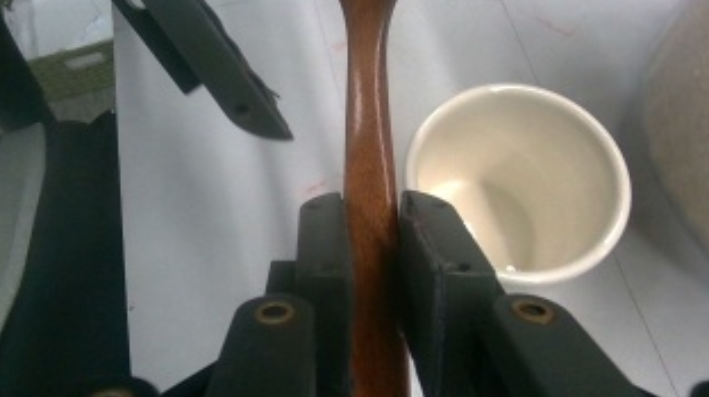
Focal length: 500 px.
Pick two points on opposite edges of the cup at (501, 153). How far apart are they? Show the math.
Actual size ≈ 6.2 cm
Edge pixels: (447, 99), (603, 255)
Apparent size = √((603 - 447)² + (255 - 99)²) = 221 px
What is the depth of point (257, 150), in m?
0.227
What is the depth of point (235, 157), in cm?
22.7
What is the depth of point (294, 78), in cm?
24.0
